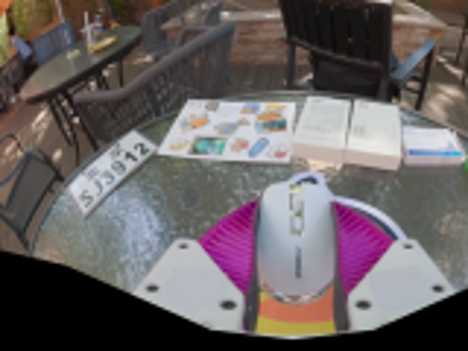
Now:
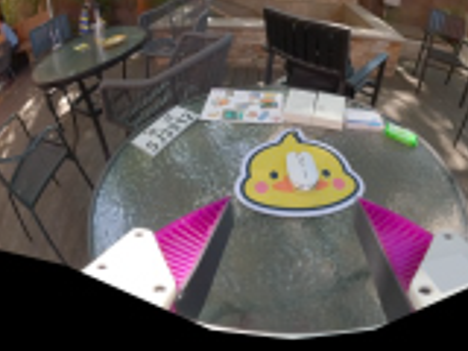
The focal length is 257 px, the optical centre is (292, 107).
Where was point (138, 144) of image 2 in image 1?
[74, 192]
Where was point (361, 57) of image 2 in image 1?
[399, 46]
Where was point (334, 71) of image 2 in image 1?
[374, 64]
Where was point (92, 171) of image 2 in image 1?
hidden
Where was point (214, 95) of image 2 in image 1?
[189, 110]
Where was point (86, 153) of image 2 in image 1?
hidden
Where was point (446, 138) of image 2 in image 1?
out of view
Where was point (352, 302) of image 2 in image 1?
out of view
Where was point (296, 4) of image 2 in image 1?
out of view
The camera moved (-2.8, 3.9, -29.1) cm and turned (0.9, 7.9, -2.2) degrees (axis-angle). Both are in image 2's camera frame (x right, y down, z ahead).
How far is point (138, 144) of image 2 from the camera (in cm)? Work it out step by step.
Match in image 1: (74, 192)
Lens distortion: too large to triangulate
Estimated depth ≈ 50.7 cm
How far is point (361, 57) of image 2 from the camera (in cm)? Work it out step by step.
Match in image 1: (399, 46)
Lens distortion: too large to triangulate
Estimated depth ≈ 253.8 cm
